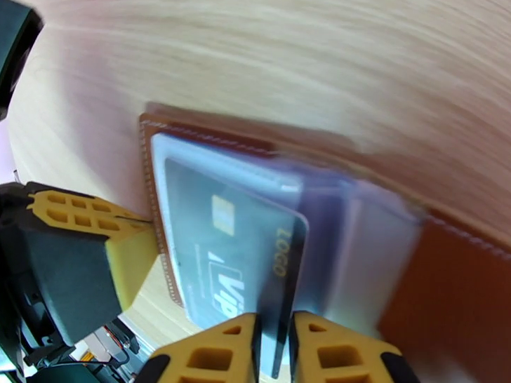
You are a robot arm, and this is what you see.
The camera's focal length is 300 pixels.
**Sideways distance, fingertips to the wallet at [472, 286]?
A: 5.7 centimeters left
B: 5.7 centimeters right**
B

**how far is the card at [226, 252] off the gripper centerline, left or right?**
1.6 centimeters left

**From the wrist camera's point of view, how high or low is the card at [226, 252] relative to the gripper's aim?
A: 2.2 centimeters up
B: 2.2 centimeters down**
A

**Along the viewing direction, how far away is the card at [226, 252]?
A: 9.1 centimeters
B: 13.0 centimeters**
A

**What's the depth of the wallet at [472, 286] in this frame?
A: 6.6 centimeters
B: 24.4 centimeters
C: 12.7 centimeters
D: 3.4 centimeters**
A

**Am I supposed to move up or down in my camera frame to point at the wallet at [472, 286]?
A: up
B: down**
A

